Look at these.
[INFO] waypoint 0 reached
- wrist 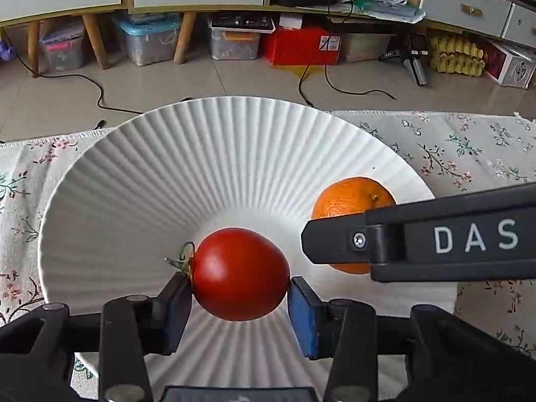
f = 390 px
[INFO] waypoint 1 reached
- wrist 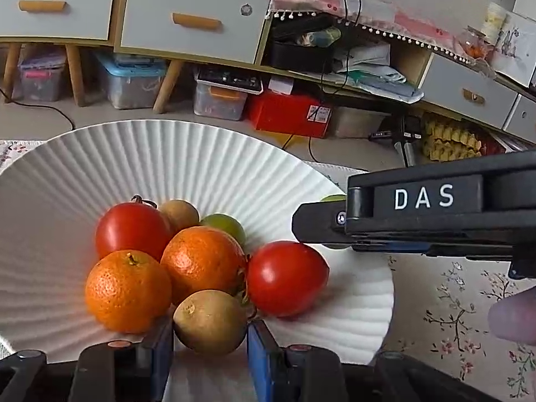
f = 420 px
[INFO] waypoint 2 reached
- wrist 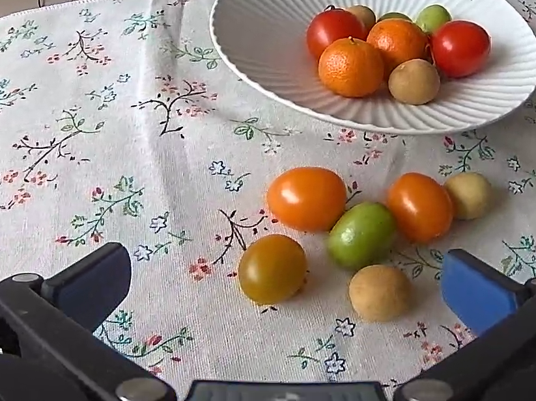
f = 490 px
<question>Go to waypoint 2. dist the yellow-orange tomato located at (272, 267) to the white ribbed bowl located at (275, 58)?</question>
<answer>about 13.8 cm</answer>
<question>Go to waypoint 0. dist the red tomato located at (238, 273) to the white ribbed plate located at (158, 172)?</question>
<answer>about 10.9 cm</answer>
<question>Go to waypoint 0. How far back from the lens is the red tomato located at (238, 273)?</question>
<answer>about 13.5 cm</answer>
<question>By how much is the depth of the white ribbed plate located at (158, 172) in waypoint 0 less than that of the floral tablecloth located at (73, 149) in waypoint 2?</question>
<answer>4.1 cm</answer>
